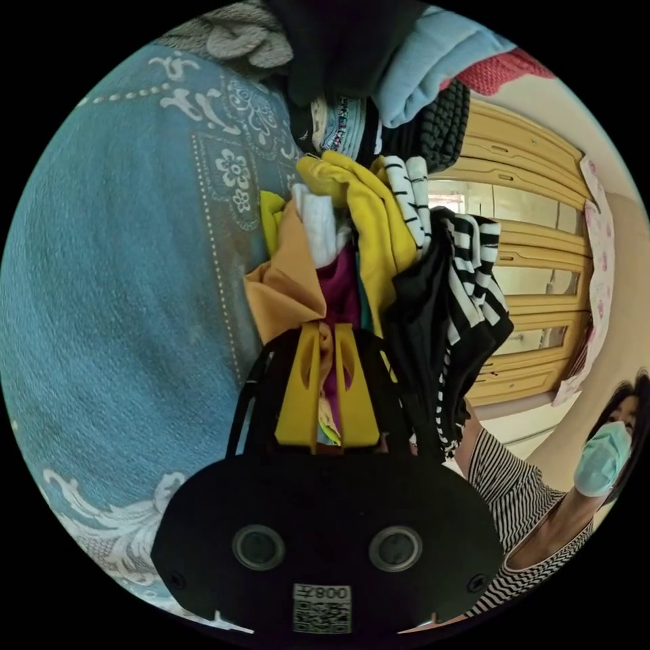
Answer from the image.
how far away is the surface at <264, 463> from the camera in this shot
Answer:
approx. 4.9 cm
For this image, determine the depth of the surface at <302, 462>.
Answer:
approx. 5.0 cm
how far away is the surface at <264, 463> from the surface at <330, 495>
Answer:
approx. 2.2 cm
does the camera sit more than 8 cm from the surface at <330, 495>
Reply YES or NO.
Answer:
NO
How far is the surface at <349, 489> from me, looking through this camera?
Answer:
approx. 4.3 cm
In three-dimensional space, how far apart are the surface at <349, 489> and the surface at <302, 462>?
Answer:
approx. 1.6 cm
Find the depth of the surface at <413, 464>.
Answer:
approx. 4.8 cm
